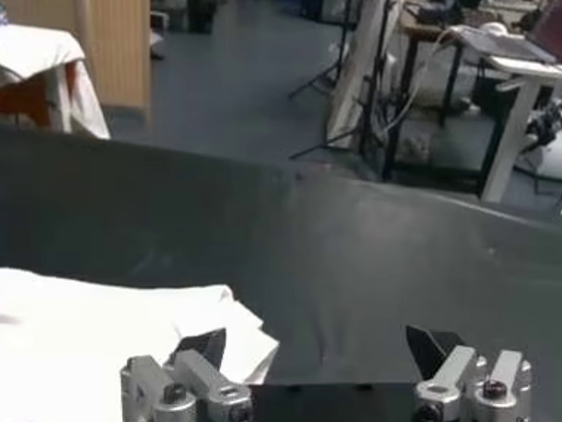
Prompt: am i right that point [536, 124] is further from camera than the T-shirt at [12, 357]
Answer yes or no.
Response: Yes

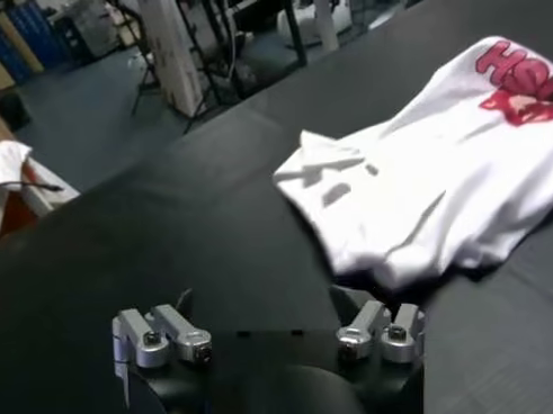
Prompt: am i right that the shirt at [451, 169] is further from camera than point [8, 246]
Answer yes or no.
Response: No

